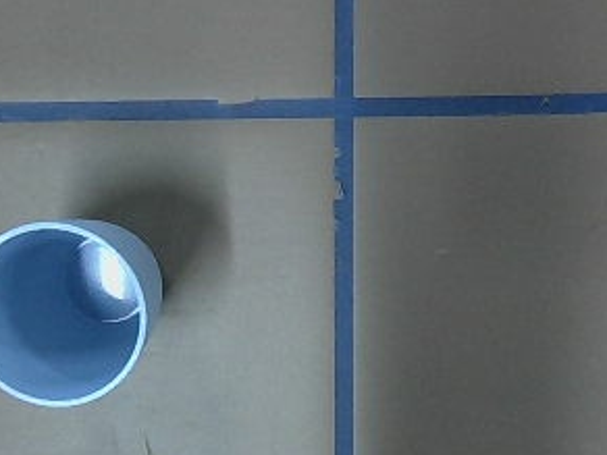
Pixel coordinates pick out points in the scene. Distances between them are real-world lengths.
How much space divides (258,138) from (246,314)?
0.092 m

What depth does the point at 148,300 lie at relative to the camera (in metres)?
0.432

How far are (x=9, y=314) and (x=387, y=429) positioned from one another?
203mm

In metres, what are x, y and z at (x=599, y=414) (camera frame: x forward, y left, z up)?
(0.504, -0.156, -0.098)

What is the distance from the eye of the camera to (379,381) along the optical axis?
50.5 cm

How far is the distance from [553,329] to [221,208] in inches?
7.22

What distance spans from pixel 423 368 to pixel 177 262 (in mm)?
140

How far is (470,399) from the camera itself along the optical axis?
0.505 metres

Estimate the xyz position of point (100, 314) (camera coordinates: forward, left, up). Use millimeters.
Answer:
(504, 107, -46)

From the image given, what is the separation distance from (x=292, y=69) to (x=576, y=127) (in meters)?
0.146

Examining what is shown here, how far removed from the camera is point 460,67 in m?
0.488

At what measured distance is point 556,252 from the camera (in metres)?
0.496

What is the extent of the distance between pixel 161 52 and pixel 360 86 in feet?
0.334

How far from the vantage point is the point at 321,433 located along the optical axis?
1.668ft

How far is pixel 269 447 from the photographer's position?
51.0cm

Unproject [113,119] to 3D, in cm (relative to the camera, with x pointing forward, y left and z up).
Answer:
(49.4, 9.7, 5.5)

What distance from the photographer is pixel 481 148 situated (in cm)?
49.1

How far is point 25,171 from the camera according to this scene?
0.498 meters
